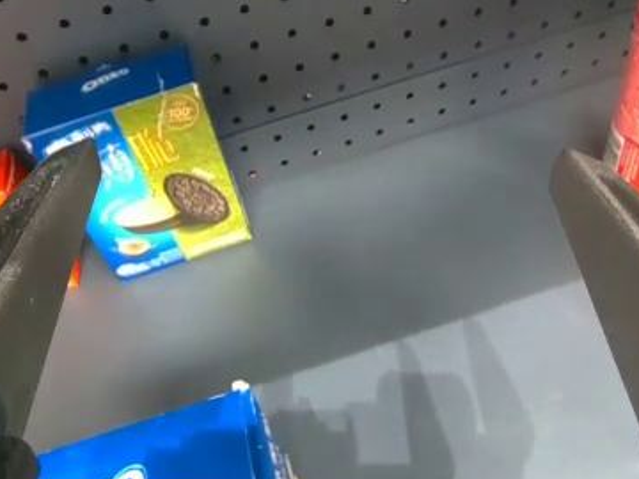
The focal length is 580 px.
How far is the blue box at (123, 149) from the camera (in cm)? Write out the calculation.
Real size ≈ 13.8 cm
Edges: (94, 68), (166, 264)
Size in pixels = √((166 − 94)² + (264 − 68)²) = 209 px
Depth = focal length × real size ÷ size in pixels = 580 × 13.8 ÷ 209 = 38.3 cm
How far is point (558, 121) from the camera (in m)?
0.442
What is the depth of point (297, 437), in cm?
30.7
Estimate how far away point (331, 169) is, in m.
0.447
